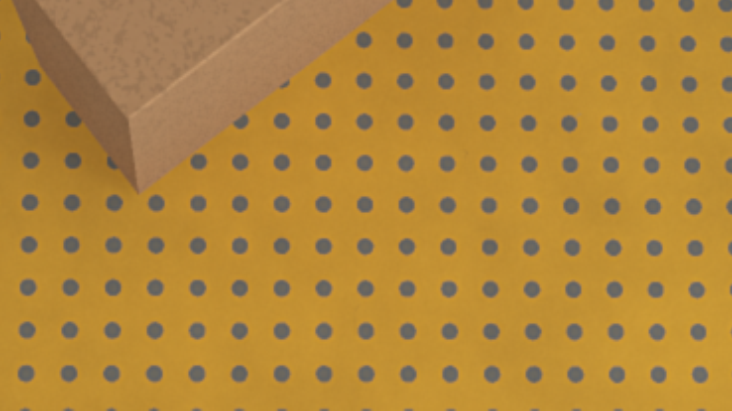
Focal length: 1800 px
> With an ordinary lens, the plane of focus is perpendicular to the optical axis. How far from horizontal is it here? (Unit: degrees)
~8°
